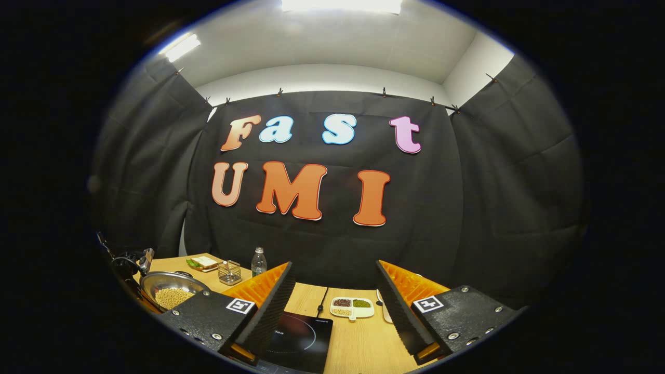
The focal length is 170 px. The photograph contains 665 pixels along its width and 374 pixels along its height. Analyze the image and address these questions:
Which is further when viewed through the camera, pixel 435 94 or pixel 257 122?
pixel 435 94

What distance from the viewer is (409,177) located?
75.0 cm

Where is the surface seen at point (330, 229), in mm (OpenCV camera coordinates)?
(-14, 198, 729)

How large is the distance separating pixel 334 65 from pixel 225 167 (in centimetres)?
266.1

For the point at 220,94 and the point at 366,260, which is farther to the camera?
the point at 220,94

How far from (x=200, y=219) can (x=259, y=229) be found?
42.2 centimetres

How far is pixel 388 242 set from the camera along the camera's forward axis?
0.700m

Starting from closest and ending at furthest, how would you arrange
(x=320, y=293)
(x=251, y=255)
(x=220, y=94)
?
(x=320, y=293) → (x=251, y=255) → (x=220, y=94)

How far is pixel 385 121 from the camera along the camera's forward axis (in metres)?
0.831

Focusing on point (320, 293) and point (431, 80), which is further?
point (431, 80)

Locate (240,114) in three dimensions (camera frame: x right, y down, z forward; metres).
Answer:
(-0.656, -0.613, 0.913)

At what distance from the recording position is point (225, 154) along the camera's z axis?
81.9 centimetres

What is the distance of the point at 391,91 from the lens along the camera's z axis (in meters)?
2.058

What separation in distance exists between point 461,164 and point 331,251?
3.023ft

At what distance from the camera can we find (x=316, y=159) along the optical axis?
785mm

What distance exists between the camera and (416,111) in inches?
34.11

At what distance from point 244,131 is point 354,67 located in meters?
2.481

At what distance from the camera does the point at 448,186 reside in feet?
2.397

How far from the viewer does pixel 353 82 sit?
2.027 m

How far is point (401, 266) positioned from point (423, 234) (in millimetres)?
205

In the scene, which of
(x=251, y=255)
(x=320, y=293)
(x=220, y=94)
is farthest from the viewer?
(x=220, y=94)

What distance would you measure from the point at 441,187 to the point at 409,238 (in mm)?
340

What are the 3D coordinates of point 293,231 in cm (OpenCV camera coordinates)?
(-19.0, 21.6, 74.4)
